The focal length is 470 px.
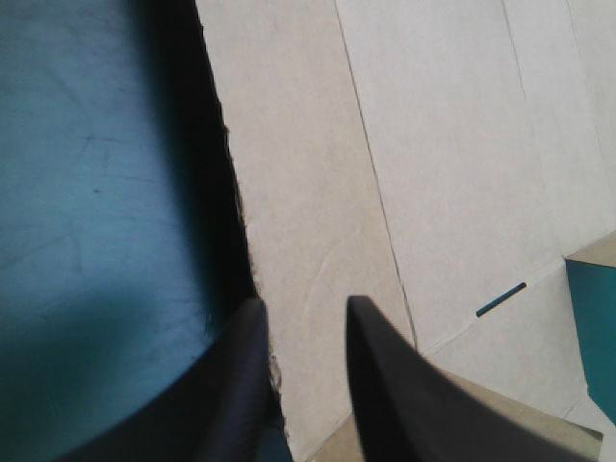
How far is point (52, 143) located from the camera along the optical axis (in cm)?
15.9

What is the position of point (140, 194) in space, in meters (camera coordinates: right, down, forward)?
(-0.060, -0.005, 0.174)

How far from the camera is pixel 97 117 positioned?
0.168 m

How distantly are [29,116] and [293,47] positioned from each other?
0.116 meters

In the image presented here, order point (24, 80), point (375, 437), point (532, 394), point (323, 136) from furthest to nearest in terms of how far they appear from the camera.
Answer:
1. point (532, 394)
2. point (323, 136)
3. point (24, 80)
4. point (375, 437)

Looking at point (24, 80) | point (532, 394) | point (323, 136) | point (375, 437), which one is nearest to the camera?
point (375, 437)

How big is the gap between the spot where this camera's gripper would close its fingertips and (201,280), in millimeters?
76

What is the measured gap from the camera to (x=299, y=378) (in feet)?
0.637

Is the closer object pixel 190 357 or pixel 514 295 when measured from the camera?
pixel 190 357

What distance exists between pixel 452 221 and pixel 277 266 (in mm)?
136

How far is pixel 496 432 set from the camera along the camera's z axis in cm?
6.4

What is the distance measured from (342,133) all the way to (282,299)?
9.0 cm

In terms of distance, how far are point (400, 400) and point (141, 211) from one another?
12.8 centimetres

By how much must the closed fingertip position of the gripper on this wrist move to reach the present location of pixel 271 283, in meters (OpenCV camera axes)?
(-0.014, -0.001, 0.068)

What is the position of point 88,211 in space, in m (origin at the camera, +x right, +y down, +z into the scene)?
(-0.073, 0.001, 0.162)

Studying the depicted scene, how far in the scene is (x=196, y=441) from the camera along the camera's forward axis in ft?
0.204

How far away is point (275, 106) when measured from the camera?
8.15 inches

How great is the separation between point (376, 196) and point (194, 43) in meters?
0.114

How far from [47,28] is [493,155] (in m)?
0.267

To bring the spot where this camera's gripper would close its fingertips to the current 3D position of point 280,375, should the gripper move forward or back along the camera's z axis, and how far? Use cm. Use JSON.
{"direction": "forward", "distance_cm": 6.7}

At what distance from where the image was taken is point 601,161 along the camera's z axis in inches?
16.69

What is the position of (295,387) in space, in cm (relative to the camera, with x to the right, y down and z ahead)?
(-0.3, 7.2, 19.1)

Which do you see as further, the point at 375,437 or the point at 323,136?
the point at 323,136

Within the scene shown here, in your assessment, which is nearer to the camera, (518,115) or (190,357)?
(190,357)

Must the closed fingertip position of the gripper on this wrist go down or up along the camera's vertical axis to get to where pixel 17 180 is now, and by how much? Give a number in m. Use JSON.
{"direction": "up", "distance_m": 0.040}

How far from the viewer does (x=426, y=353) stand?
256mm

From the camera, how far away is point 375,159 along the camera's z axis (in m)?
0.251
